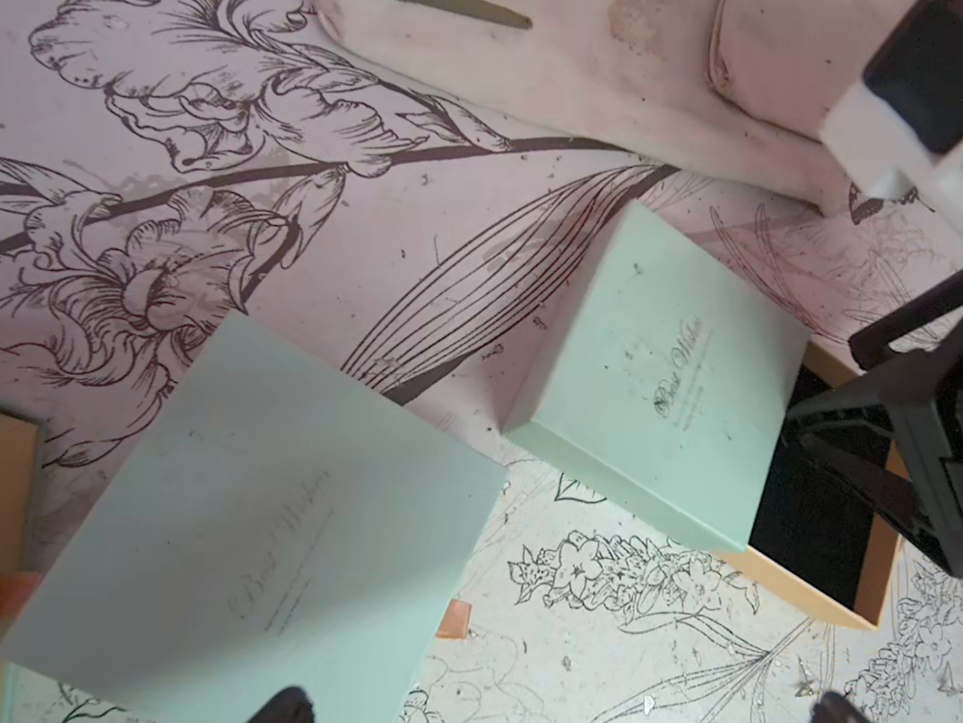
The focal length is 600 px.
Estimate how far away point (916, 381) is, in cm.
17.3
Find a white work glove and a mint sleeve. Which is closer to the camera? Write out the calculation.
White work glove: at (573, 41), depth: about 26.4 cm
Mint sleeve: at (663, 378), depth: about 21.6 cm
Compare the depths: 21.6 < 26.4
Closer: mint sleeve
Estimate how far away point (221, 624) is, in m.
0.15
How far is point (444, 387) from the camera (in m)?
0.22
